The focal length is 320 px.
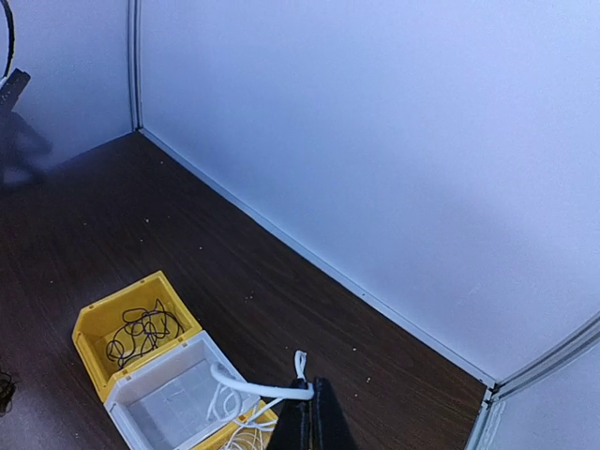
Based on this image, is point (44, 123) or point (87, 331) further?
point (44, 123)

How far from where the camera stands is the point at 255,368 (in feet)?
1.47

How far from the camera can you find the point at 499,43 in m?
0.29

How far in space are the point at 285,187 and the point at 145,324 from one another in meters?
0.36

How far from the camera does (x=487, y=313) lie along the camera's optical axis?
46.6 centimetres

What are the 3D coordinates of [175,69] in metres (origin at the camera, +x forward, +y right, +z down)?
(0.663, -0.310, -0.369)

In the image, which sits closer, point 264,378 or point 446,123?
point 446,123

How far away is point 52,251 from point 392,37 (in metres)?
0.70

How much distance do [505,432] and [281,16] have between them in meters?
0.81

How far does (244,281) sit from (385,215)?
0.27 m

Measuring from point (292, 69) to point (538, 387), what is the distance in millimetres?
695

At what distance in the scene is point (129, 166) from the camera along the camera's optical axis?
72.0 cm

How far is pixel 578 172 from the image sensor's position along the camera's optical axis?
11.51 inches

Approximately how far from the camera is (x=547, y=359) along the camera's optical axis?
0.40 metres

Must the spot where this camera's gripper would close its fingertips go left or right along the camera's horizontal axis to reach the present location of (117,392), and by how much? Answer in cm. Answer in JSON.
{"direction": "left", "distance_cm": 23.4}

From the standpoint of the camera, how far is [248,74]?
54.4 cm

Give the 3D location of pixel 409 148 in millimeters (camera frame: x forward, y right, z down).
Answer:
(434, 151, -107)

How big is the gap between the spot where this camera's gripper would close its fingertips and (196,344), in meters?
0.34

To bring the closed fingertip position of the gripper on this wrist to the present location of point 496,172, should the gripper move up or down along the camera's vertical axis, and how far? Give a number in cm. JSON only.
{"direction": "up", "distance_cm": 12.2}

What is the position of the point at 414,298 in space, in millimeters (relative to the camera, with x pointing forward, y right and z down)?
(551, 203, 139)

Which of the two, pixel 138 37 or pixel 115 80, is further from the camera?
pixel 115 80

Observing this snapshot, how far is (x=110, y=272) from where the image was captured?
0.50 metres

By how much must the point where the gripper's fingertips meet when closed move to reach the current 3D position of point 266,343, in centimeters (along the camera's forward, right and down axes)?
(39.2, -6.2, 13.9)

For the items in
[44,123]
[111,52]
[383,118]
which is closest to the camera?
[383,118]

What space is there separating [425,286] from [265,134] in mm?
405

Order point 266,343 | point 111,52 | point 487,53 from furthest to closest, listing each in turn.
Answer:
point 111,52 → point 266,343 → point 487,53

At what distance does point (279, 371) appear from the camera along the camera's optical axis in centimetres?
45.4
